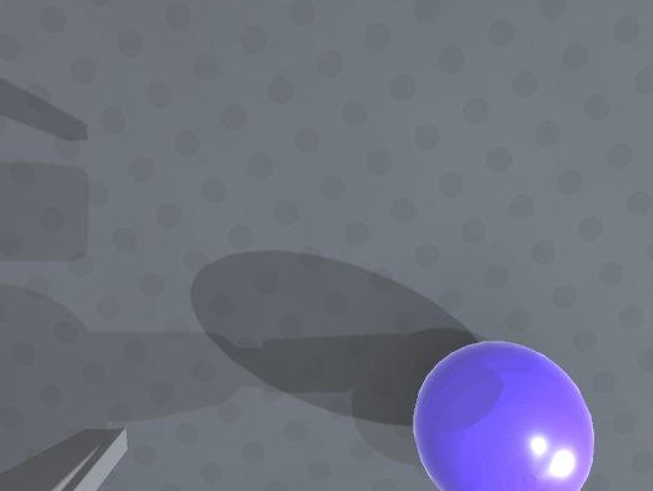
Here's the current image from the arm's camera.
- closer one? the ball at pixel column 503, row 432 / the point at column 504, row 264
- The ball at pixel column 503, row 432
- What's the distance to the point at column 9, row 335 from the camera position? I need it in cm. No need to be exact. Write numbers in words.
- Nineteen centimetres
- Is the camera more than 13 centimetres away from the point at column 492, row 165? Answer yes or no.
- Yes
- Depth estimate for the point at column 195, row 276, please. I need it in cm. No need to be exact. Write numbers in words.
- Nineteen centimetres
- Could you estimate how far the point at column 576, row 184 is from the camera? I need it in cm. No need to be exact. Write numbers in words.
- Eighteen centimetres
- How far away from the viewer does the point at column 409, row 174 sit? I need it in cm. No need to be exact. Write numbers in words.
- Eighteen centimetres
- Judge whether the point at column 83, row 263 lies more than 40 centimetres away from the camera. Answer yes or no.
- No
